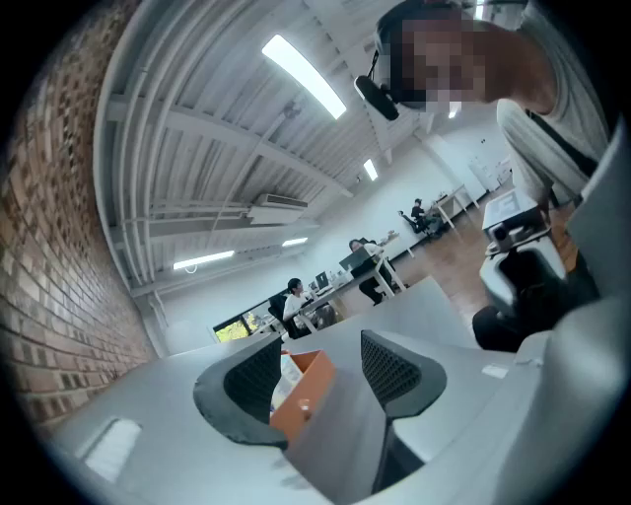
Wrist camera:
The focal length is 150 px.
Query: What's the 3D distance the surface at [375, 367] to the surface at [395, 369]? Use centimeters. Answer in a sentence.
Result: The vector from the surface at [375, 367] to the surface at [395, 369] has a length of 1.8cm.
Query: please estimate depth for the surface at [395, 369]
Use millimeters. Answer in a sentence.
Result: The distance between the lens and the surface at [395, 369] is 53mm.
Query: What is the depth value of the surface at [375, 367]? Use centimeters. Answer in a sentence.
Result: The z-distance from the camera to the surface at [375, 367] is 6.7cm.
